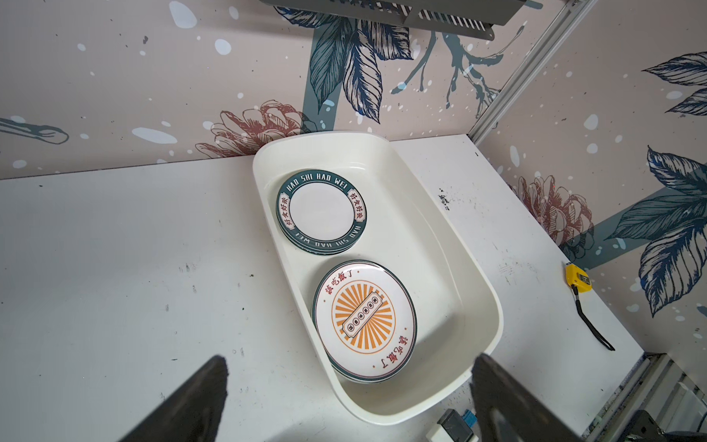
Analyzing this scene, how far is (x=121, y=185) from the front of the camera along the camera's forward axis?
0.45 metres

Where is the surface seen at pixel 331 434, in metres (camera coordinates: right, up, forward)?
(-0.030, -0.273, 0.361)

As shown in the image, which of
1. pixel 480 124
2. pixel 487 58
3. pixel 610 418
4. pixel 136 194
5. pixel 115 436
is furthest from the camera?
pixel 480 124

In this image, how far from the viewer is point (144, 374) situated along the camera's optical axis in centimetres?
33.0

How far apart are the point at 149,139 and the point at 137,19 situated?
0.19m

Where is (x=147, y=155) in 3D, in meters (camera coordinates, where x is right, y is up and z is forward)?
(-0.390, 0.116, 0.485)

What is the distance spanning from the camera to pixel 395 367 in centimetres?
40.6

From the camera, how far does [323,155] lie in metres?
0.57

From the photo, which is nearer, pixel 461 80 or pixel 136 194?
pixel 136 194

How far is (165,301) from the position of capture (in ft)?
1.24

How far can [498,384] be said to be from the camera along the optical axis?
3.22 inches

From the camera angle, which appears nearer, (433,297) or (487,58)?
(433,297)

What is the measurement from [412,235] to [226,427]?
1.426 feet

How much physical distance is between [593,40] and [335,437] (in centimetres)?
95.4

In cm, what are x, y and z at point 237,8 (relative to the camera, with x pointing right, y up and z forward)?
(-17.3, 29.6, 38.2)

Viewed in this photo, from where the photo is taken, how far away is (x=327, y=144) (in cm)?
55.5

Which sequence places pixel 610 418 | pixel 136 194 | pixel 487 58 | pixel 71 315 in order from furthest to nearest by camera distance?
pixel 487 58 → pixel 610 418 → pixel 136 194 → pixel 71 315

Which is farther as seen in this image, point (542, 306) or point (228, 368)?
point (542, 306)

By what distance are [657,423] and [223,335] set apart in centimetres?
82.6

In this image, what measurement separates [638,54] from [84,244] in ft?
3.64

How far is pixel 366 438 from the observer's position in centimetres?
37.1

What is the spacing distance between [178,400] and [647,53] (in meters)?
0.92

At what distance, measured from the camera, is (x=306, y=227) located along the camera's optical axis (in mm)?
494
